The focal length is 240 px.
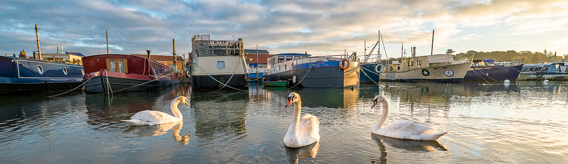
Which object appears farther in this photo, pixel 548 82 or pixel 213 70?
pixel 548 82

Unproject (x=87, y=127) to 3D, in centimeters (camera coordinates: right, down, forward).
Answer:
(-563, 129, 688)

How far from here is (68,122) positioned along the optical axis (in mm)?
7637

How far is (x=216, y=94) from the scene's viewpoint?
17.4 meters

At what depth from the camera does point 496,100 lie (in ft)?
39.4

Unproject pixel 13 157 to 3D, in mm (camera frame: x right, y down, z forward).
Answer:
(-4996, 1392, 4438)

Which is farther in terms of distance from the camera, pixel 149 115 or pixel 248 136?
pixel 149 115

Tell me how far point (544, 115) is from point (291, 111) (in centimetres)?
846

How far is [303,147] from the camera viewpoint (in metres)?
4.94

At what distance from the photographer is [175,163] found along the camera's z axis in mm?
4137

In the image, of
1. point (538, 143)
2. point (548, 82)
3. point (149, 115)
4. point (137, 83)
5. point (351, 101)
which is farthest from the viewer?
point (548, 82)

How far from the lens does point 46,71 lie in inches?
808

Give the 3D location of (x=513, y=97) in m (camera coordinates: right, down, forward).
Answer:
(12.93, 0.85, 13.50)

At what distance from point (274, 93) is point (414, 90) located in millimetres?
11652

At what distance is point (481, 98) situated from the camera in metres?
13.0

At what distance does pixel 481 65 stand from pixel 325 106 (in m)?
41.9

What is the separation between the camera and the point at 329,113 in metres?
8.96

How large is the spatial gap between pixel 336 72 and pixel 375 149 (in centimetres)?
1777

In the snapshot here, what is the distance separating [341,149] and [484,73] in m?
41.4

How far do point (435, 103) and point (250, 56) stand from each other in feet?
207

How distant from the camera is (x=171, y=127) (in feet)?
22.3

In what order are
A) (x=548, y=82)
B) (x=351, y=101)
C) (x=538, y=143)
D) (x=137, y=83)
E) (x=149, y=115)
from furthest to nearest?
(x=548, y=82), (x=137, y=83), (x=351, y=101), (x=149, y=115), (x=538, y=143)

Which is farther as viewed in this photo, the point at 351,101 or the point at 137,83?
the point at 137,83
